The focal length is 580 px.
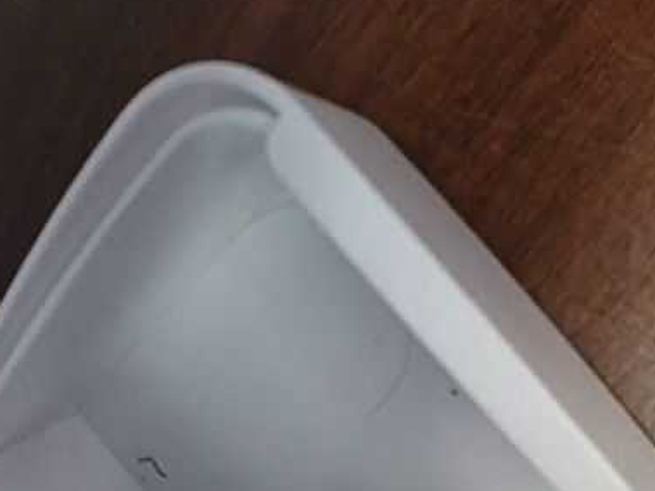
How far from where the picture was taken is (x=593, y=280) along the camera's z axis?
8.2cm

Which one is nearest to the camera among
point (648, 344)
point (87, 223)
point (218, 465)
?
point (87, 223)

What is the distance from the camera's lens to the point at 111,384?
10.5cm

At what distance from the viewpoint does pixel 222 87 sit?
0.166 feet

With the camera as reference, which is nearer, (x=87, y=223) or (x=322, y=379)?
(x=87, y=223)

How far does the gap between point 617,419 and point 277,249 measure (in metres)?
0.058

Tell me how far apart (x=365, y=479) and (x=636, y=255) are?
0.058 metres

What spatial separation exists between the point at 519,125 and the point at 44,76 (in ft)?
0.300

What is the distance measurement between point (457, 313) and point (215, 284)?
2.23 inches

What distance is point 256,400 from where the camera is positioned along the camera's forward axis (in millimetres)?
96

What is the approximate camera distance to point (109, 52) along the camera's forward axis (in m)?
0.101

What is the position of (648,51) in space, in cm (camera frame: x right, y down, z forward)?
(4.7, -3.0, 7.5)

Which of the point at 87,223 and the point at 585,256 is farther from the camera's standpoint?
the point at 585,256

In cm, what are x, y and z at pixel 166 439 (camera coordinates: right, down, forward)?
(-3.1, 3.6, 10.3)

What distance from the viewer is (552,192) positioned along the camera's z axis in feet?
0.270

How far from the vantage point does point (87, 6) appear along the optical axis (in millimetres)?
102

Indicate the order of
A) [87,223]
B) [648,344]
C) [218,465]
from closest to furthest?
[87,223], [648,344], [218,465]

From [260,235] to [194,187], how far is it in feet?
0.087

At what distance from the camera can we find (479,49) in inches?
3.26

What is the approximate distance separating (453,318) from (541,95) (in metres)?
0.049

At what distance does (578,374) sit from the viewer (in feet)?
0.235

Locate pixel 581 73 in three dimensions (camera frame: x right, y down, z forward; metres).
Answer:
(0.037, -0.026, 0.079)
